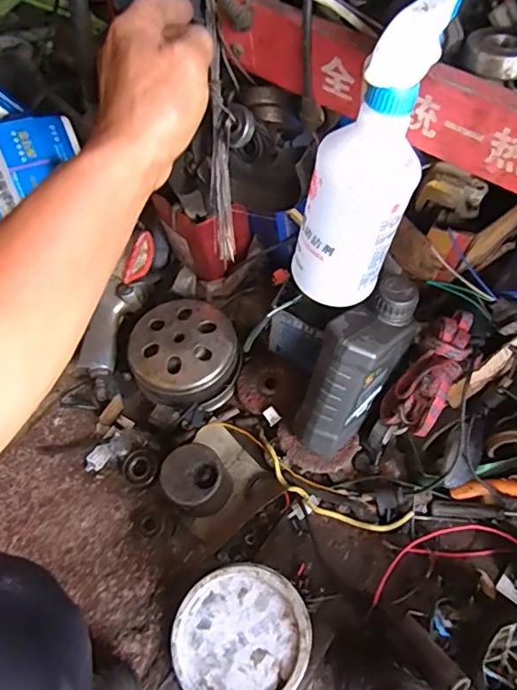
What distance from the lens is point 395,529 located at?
576 mm

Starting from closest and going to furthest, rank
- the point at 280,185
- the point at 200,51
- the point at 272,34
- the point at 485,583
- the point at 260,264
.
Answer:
1. the point at 200,51
2. the point at 272,34
3. the point at 280,185
4. the point at 485,583
5. the point at 260,264

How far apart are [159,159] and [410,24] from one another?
0.17 metres

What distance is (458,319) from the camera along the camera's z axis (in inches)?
21.00

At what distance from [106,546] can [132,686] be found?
150 millimetres

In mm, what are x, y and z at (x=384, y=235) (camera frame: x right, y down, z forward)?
(93, -79, 379)

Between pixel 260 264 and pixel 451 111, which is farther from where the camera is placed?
pixel 260 264

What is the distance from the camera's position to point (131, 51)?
1.060 ft

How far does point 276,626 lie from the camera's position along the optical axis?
456mm

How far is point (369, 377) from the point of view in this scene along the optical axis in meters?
0.54

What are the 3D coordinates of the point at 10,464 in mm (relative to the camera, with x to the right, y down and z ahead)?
(-309, 151, 675)

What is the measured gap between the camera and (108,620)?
0.57 metres

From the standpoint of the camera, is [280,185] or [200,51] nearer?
[200,51]

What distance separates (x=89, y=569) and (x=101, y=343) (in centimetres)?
27.0

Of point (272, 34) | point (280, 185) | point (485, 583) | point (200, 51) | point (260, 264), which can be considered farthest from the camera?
point (260, 264)

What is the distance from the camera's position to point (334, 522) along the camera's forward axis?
1.947ft

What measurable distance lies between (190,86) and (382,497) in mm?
457

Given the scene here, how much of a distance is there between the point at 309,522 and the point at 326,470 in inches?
2.45

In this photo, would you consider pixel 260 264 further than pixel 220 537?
Yes

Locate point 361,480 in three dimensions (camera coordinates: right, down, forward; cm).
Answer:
(12.3, 16.1, 60.7)

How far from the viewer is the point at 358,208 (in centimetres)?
36.5

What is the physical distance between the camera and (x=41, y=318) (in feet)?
0.99

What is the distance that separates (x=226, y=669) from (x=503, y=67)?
19.79 inches
